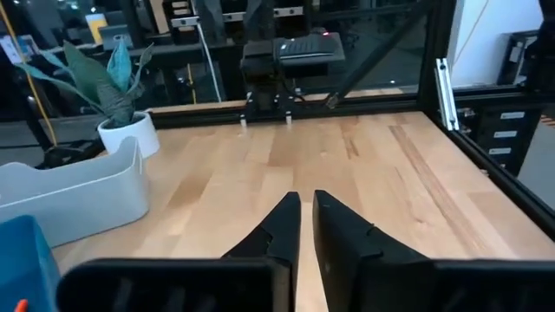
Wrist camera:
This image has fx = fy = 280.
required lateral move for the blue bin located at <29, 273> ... Left
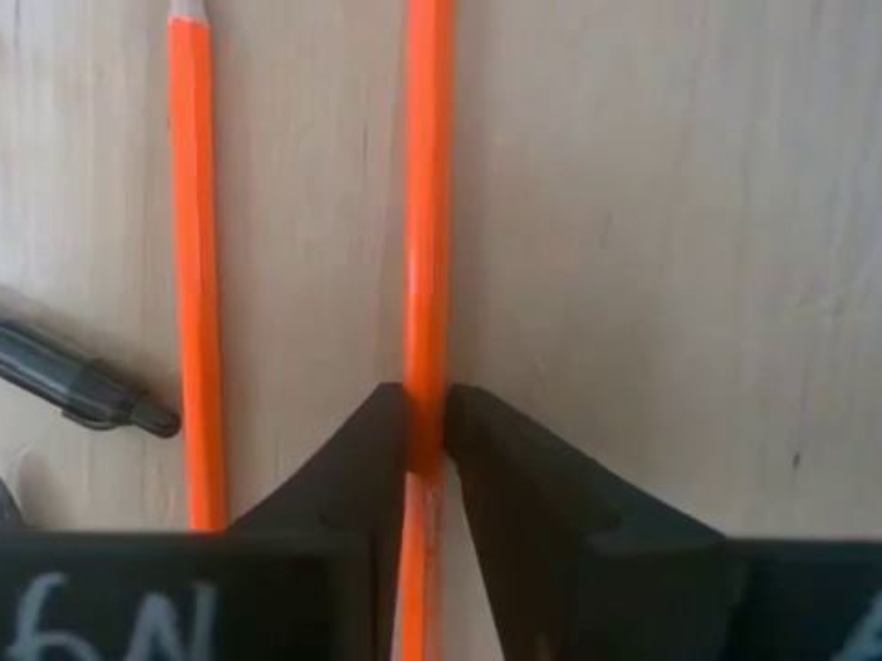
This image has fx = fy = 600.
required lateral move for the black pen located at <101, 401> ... Left
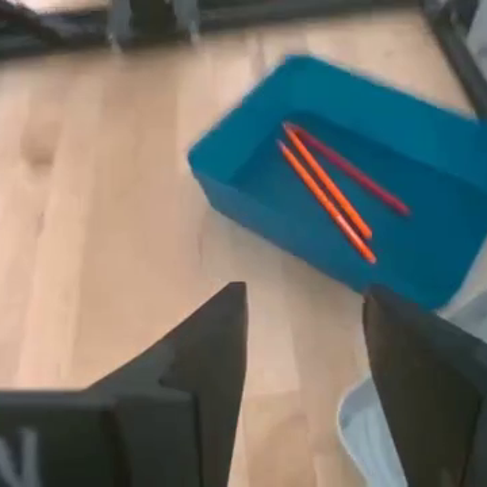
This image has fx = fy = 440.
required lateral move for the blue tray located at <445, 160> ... Right
